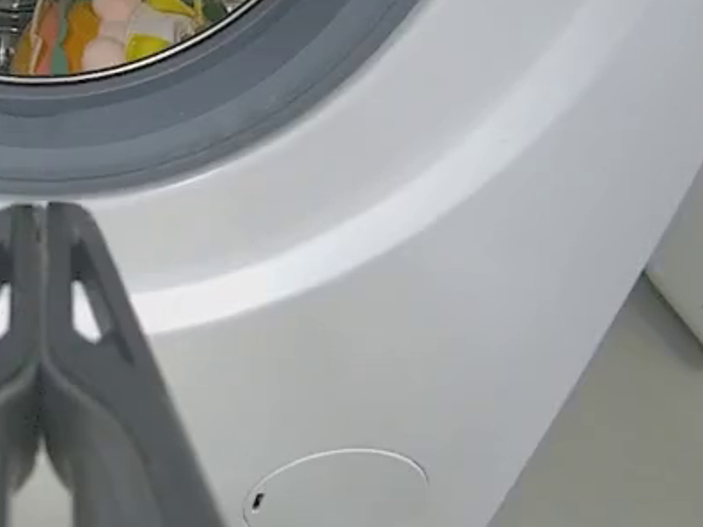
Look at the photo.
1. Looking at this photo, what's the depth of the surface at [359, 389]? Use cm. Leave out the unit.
51.9
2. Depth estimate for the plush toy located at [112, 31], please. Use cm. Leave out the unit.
44.9
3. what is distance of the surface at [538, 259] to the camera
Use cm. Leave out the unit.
48.1
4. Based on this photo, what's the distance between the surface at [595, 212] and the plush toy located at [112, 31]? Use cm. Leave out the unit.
25.3
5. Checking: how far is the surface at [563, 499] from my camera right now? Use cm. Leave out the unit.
77.1
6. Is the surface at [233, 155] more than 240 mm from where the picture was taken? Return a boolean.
true
